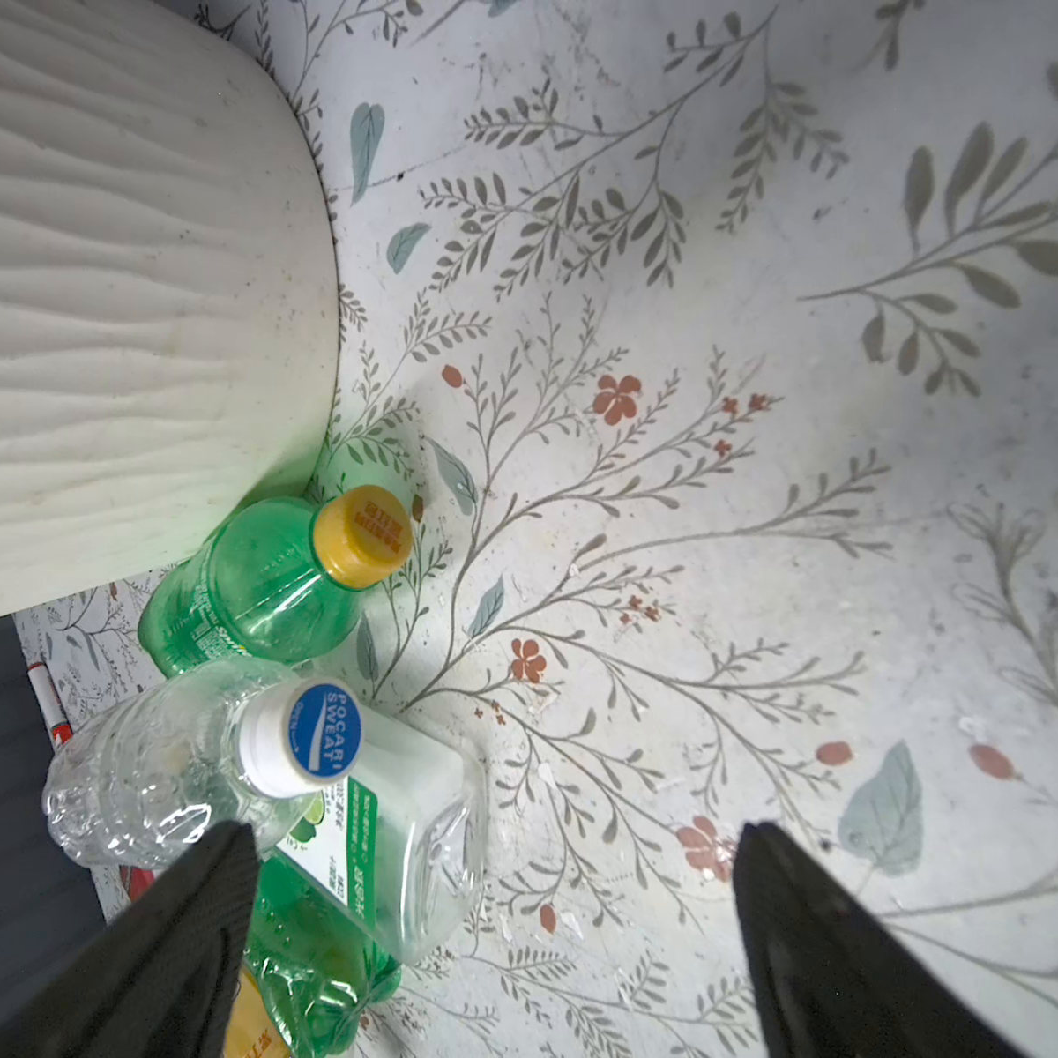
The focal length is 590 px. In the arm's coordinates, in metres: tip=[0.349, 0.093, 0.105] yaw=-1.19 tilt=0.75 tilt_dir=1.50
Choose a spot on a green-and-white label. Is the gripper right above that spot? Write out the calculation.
Green-and-white label: pixel (329, 843)
Spot straight below the gripper: (705, 663)
Error right in the image ≈ -0.128 m
Error up in the image ≈ -0.091 m
Image right, in the arm's axes = (cos(yaw), sin(yaw)) = (cos(-1.19), sin(-1.19)) = (0.372, -0.928)
Image up, in the arm's axes = (-sin(yaw), cos(yaw)) = (0.928, 0.372)
Move = error right · image right + error up · image up = -0.128 · (0.372, -0.928) + (-0.091) · (0.928, 0.372) = (-0.132, 0.085) m
New position = tip + move = (0.349, 0.093) + (-0.132, 0.085) = (0.217, 0.178) m
Length of the move = √((-0.132)² + 0.085²) = 0.157 m
Lined up (within 0.02 m)? 0.157 ≥ 0.02, so no
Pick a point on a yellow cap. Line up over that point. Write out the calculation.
Yellow cap: pixel (364, 538)
Spot straight below the gripper: (705, 663)
Error right in the image ≈ -0.098 m
Error up in the image ≈ 0.027 m
Image right, in the arm's axes = (cos(yaw), sin(yaw)) = (cos(-1.19), sin(-1.19)) = (0.372, -0.928)
Image up, in the arm's axes = (-sin(yaw), cos(yaw)) = (0.928, 0.372)
Move = error right · image right + error up · image up = -0.098 · (0.372, -0.928) + 0.027 · (0.928, 0.372) = (-0.011, 0.101) m
New position = tip + move = (0.349, 0.093) + (-0.011, 0.101) = (0.338, 0.194) m
Length of the move = √((-0.011)² + 0.101²) = 0.102 m
Lined up before moving (within 0.02 m)? 0.102 ≥ 0.02, so no
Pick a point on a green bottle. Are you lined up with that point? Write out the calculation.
Green bottle: pixel (264, 592)
Spot straight below the gripper: (705, 663)
Error right in the image ≈ -0.139 m
Error up in the image ≈ 0.005 m
Image right, in the arm's axes = (cos(yaw), sin(yaw)) = (cos(-1.19), sin(-1.19)) = (0.372, -0.928)
Image up, in the arm's axes = (-sin(yaw), cos(yaw)) = (0.928, 0.372)
Move = error right · image right + error up · image up = -0.139 · (0.372, -0.928) + 0.005 · (0.928, 0.372) = (-0.047, 0.131) m
New position = tip + move = (0.349, 0.093) + (-0.047, 0.131) = (0.302, 0.224) m
Length of the move = √((-0.047)² + 0.131²) = 0.139 m
Lined up (within 0.02 m)? 0.139 ≥ 0.02, so no
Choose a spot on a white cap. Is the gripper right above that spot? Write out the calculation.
White cap: pixel (300, 736)
Spot straight below the gripper: (705, 663)
Error right in the image ≈ -0.085 m
Error up in the image ≈ -0.020 m
Image right, in the arm's axes = (cos(yaw), sin(yaw)) = (cos(-1.19), sin(-1.19)) = (0.372, -0.928)
Image up, in the arm's axes = (-sin(yaw), cos(yaw)) = (0.928, 0.372)
Move = error right · image right + error up · image up = -0.085 · (0.372, -0.928) + (-0.020) · (0.928, 0.372) = (-0.050, 0.071) m
New position = tip + move = (0.349, 0.093) + (-0.050, 0.071) = (0.299, 0.164) m
Length of the move = √((-0.050)² + 0.071²) = 0.087 m
Lined up (within 0.02 m)? 0.087 ≥ 0.02, so no
